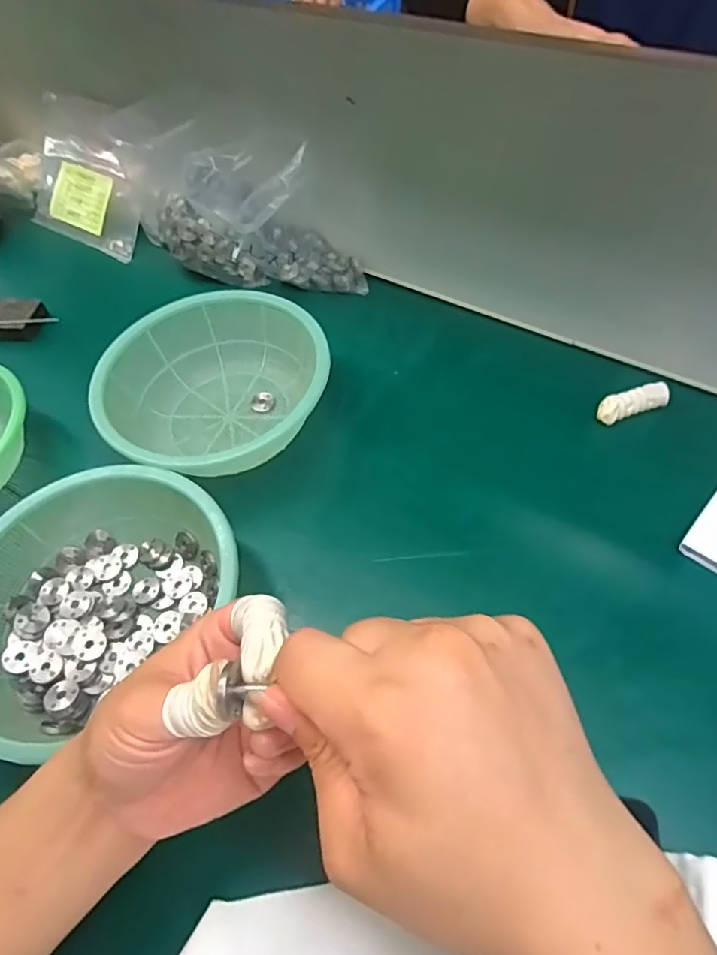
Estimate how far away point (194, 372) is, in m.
0.445
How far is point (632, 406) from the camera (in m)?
0.454
